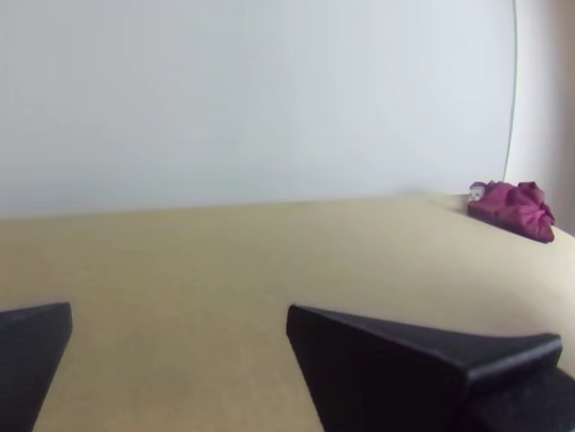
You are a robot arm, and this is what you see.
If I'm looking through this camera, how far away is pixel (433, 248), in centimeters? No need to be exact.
49

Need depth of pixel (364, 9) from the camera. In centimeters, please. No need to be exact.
70

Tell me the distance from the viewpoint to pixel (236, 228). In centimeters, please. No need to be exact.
46

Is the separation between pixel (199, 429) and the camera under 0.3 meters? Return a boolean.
true

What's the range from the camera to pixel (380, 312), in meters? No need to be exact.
0.33

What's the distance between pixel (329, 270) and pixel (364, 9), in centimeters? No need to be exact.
60

